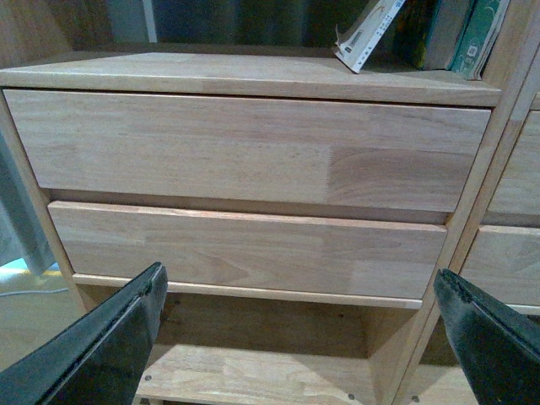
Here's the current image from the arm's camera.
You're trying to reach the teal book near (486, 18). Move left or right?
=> right
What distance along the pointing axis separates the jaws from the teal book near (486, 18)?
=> approx. 0.339 m
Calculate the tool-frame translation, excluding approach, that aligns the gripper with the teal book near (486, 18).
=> right: 0.228 m, up: 0.065 m
